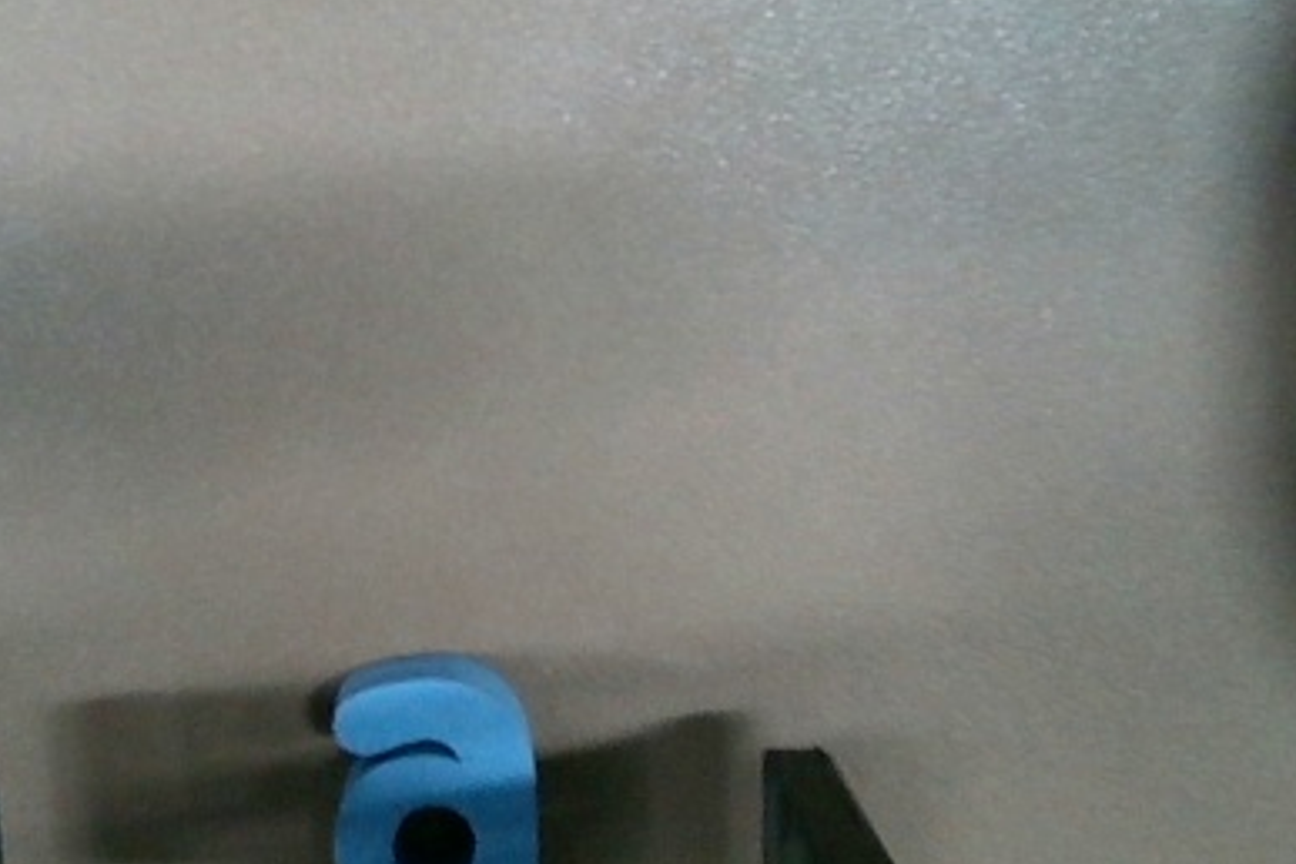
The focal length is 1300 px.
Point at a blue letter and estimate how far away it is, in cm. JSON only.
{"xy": [437, 828], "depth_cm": 15.6}
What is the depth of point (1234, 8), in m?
0.147
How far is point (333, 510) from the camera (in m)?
0.154
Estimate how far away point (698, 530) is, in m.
0.154
